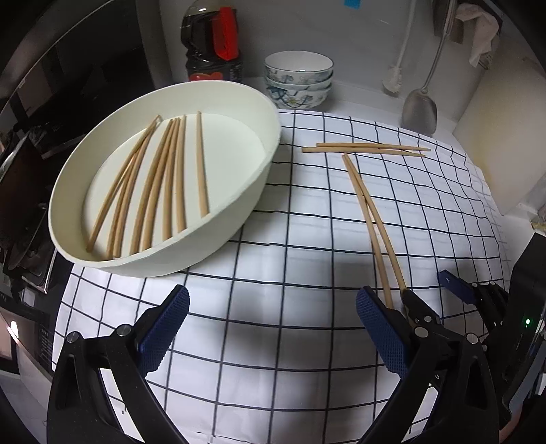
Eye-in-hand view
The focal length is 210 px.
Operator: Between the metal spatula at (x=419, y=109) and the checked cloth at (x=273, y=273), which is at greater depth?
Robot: the metal spatula
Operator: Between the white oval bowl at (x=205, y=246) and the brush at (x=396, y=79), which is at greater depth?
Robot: the brush
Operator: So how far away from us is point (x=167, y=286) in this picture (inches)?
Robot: 7.2 inches
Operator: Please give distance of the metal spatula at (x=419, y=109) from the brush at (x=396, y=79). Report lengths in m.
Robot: 0.087 metres
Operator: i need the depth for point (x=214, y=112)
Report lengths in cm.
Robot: 28.1 centimetres
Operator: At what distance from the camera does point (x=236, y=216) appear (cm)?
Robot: 16.2 centimetres
